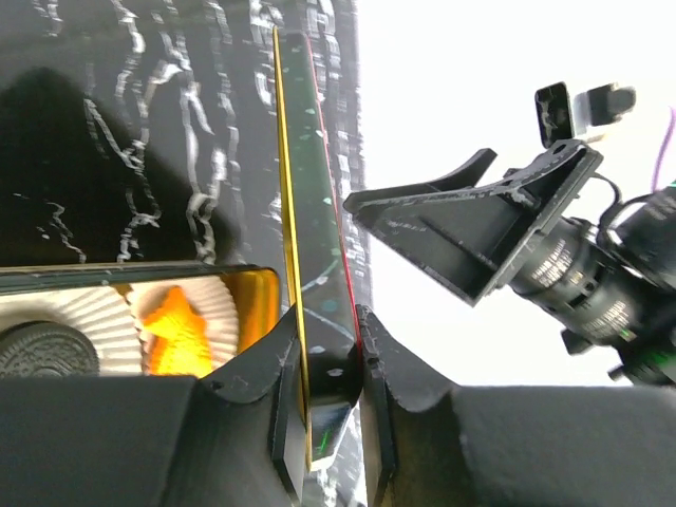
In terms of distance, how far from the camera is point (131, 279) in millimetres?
172

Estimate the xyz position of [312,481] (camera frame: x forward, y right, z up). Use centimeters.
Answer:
(45.9, -3.1, -25.1)

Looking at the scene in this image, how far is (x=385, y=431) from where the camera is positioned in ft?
0.213

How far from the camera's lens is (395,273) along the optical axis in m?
0.697

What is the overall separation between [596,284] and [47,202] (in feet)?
0.995

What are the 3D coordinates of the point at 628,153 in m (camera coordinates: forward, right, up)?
(0.536, 0.381, 0.136)

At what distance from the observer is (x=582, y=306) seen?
0.267 m

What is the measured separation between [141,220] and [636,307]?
0.309 m

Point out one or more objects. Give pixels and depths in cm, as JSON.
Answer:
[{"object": "lid", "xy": [314, 211], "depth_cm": 13.1}]

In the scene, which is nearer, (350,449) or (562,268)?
(562,268)

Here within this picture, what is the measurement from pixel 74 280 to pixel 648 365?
0.328 metres

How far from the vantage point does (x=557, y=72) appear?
0.531 metres

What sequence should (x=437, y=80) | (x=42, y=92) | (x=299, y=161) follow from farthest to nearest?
(x=437, y=80), (x=42, y=92), (x=299, y=161)

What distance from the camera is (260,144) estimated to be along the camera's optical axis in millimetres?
326

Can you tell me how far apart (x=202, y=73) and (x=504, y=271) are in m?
0.216

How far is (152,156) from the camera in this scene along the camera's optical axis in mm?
220

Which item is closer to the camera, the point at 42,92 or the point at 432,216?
the point at 42,92

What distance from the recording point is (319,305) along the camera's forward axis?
11.2 cm
